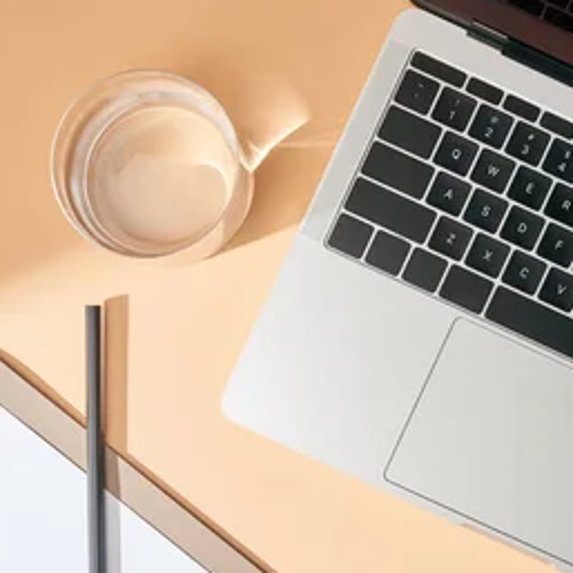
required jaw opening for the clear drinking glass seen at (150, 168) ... 3.5in
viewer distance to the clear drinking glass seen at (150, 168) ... 30.3in
